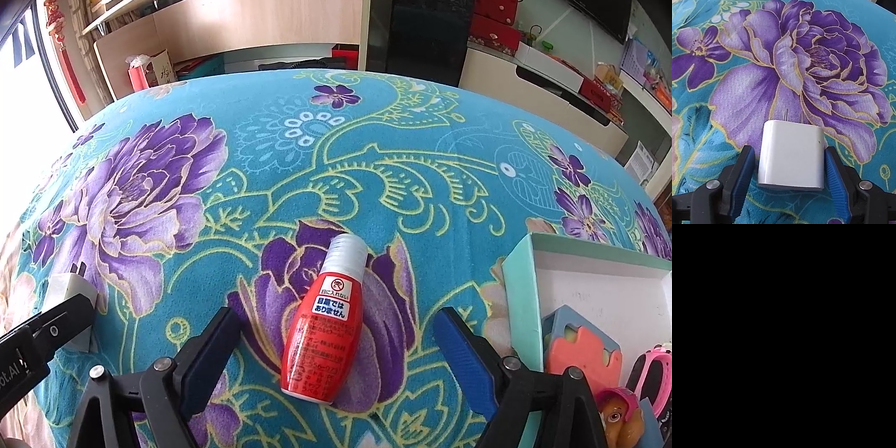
Which is more close to camera, the floral cloth @ [755, 42] or the white charger @ [791, 155]? Answer: The white charger
Which is more close to camera, pixel [689, 87] or pixel [773, 41]? Answer: Pixel [689, 87]
Which is more close to camera, pixel [762, 50] or pixel [818, 214]? Answer: Pixel [818, 214]
How far is pixel [711, 88] from where the picture was taken? Answer: ~0.144m
